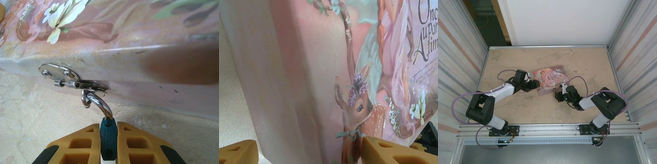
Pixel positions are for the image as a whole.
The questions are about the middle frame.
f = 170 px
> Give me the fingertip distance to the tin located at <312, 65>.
5.0 centimeters
